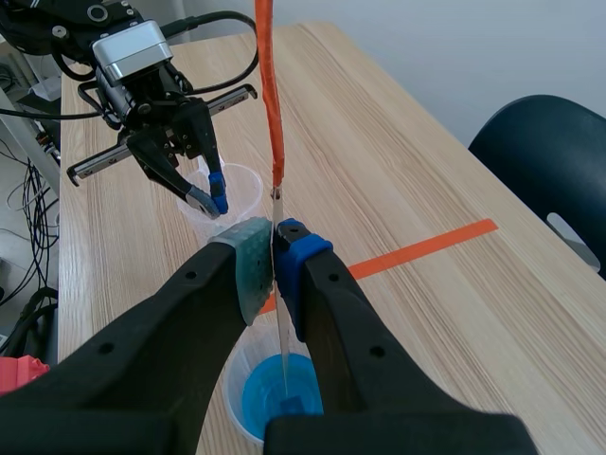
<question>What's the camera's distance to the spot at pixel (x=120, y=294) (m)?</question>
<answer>roughly 0.430 m</answer>
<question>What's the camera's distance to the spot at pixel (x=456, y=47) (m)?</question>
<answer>roughly 0.968 m</answer>
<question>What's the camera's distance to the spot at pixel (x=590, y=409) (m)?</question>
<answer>roughly 0.347 m</answer>
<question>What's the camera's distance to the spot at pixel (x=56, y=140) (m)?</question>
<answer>roughly 1.160 m</answer>
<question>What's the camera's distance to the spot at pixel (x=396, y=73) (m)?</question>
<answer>roughly 1.103 m</answer>
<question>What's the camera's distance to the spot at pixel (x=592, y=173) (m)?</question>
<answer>roughly 0.498 m</answer>
